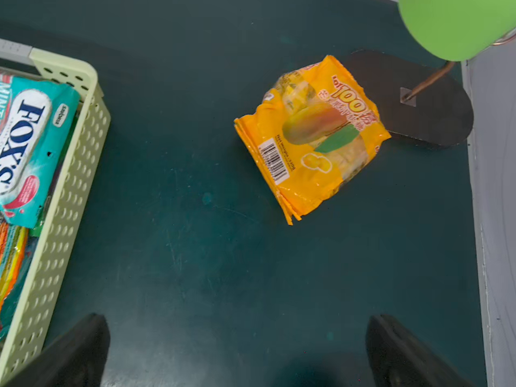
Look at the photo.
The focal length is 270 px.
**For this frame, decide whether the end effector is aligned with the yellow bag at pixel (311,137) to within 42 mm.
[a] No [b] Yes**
a

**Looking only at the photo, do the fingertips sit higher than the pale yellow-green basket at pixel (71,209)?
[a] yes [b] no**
b

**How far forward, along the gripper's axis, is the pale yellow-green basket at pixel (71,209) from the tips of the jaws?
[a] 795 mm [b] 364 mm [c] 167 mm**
c

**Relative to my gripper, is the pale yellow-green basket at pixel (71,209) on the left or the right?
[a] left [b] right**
a

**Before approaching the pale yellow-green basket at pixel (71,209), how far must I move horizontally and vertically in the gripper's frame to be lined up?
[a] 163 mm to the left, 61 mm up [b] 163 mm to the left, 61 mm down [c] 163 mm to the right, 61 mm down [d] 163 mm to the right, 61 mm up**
b

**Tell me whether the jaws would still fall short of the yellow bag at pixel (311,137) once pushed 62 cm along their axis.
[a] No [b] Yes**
a

